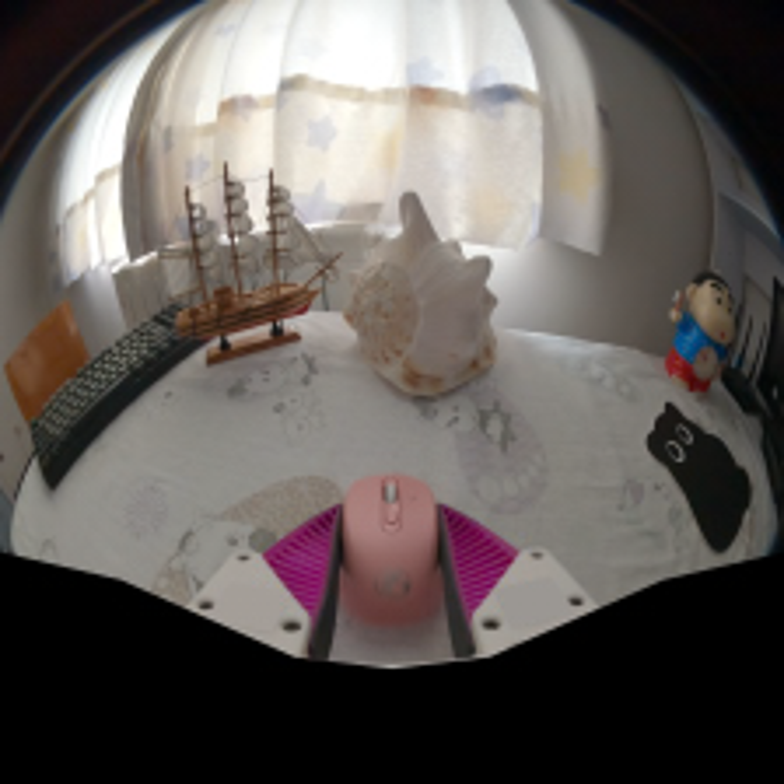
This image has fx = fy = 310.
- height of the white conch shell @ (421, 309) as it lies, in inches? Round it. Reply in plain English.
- Its top is 6 in up.
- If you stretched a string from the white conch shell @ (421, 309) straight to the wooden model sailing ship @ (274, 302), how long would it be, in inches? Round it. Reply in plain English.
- ~7 in
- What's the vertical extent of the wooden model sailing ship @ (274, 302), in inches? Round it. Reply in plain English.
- It stands 8 in high.
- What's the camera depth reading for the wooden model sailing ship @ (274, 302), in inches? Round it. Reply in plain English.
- 13 in from the camera.
